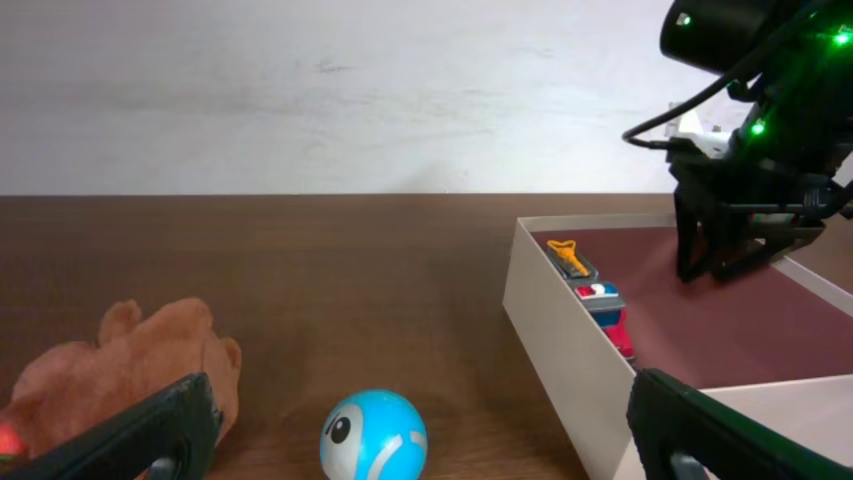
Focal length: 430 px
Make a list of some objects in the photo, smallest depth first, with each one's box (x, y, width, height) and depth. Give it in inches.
- blue ball: [320, 389, 108, 91]; 8.6 in
- brown plush toy: [0, 299, 241, 160]; 8.7 in
- white box: [504, 215, 349, 265]; 10.5 in
- toy car: [546, 240, 88, 123]; 12.3 in
- yellow plastic toy: [546, 240, 43, 36]; 14.0 in

